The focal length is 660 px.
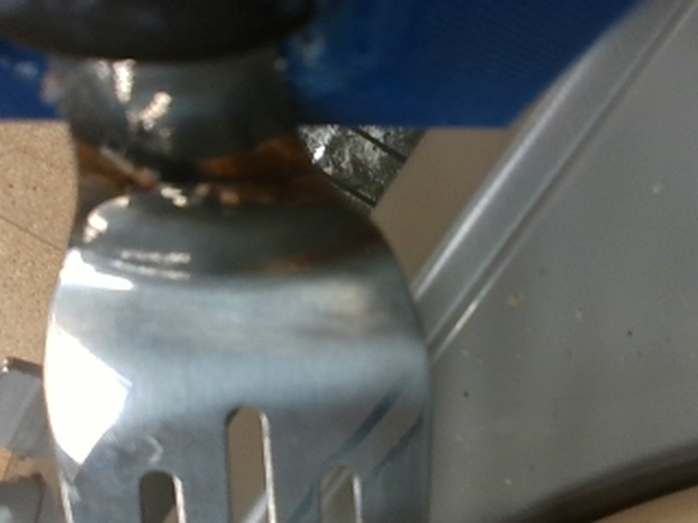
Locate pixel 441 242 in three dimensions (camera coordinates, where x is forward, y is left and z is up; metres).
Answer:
(0.112, -0.014, 0.003)

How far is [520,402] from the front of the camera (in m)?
0.124

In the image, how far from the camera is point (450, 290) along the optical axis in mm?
114

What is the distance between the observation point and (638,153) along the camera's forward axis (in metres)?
0.110

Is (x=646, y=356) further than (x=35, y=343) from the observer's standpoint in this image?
No

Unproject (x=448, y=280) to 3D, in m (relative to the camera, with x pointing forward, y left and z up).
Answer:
(0.113, -0.015, -0.004)

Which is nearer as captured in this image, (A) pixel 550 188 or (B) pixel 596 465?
(A) pixel 550 188

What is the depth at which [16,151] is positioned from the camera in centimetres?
32.9

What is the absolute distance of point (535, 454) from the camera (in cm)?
12.8

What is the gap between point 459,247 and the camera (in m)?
0.112

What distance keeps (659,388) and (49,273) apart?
31.7 centimetres

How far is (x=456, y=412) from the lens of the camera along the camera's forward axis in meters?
0.122

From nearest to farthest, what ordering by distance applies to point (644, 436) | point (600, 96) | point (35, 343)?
point (600, 96) < point (644, 436) < point (35, 343)

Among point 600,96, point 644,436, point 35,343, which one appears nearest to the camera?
point 600,96

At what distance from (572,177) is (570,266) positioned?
16mm

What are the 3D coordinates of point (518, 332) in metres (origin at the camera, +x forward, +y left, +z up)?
(0.119, -0.028, -0.013)

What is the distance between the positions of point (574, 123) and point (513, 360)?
0.043 meters

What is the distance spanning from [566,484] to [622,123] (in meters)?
0.070

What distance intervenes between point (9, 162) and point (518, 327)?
0.976ft

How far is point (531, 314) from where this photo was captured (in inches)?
4.63

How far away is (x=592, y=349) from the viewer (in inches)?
4.80

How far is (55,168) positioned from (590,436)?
295mm

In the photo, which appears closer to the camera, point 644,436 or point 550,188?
point 550,188
